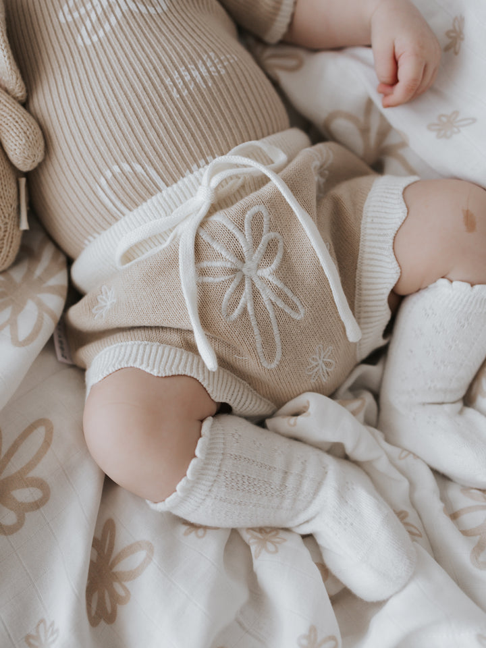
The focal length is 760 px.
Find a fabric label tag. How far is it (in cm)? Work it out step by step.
Location: (23, 204)
Edges: (22, 177), (23, 229)
Size in the image = sqrt((23 - 22)**2 + (229 - 177)**2) = 52 px
Actual size ~ 3.5 cm
Depth = focal length * actual size / size in the image = 760 * 3.5 / 52 = 51.2 cm
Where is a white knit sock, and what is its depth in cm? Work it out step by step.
Location: (296, 502)
Edges: (197, 451), (414, 561)
Size in the image = sqrt((414 - 197)**2 + (561 - 451)**2) = 243 px
Actual size ~ 14.5 cm
Depth = focal length * actual size / size in the image = 760 * 14.5 / 243 = 45.3 cm
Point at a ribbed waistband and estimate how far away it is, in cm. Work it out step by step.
Location: (164, 205)
Edges: (71, 272), (304, 132)
Size in the image = sqrt((304 - 71)**2 + (272 - 132)**2) = 272 px
Actual size ~ 17.9 cm
Depth = focal length * actual size / size in the image = 760 * 17.9 / 272 = 50.0 cm
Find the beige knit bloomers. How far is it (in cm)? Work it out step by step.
Location: (246, 275)
Edges: (68, 339), (406, 212)
Size in the image = sqrt((406 - 68)**2 + (339 - 212)**2) = 361 px
Actual size ~ 22.7 cm
Depth = focal length * actual size / size in the image = 760 * 22.7 / 361 = 47.8 cm
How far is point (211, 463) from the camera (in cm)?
44.9
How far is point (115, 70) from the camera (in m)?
0.487
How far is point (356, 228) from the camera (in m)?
0.501
